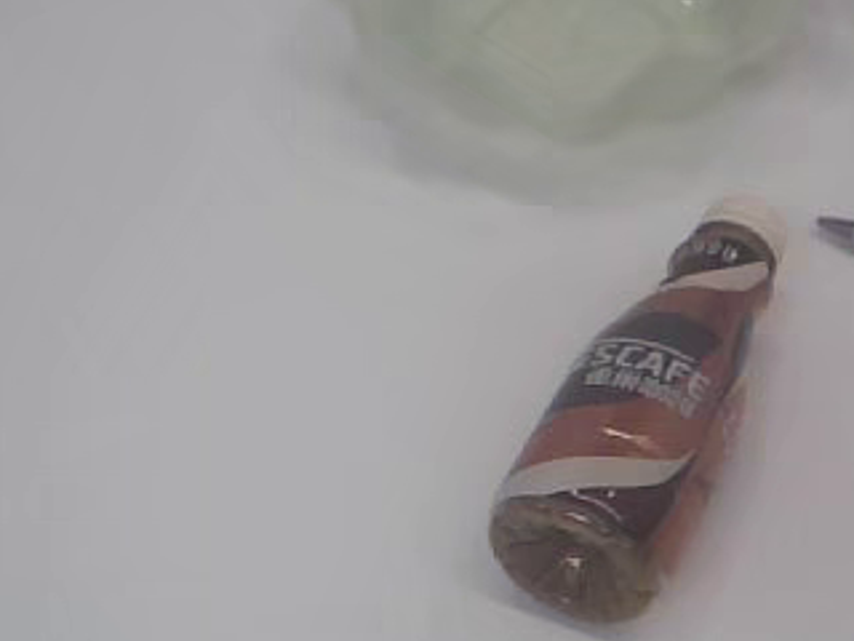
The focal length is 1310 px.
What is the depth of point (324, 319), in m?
0.50
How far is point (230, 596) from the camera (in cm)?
42.1
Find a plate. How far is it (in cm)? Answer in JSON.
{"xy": [567, 1], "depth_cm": 61.5}
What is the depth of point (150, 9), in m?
0.63
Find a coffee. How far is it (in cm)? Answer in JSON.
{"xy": [633, 425], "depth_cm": 38.4}
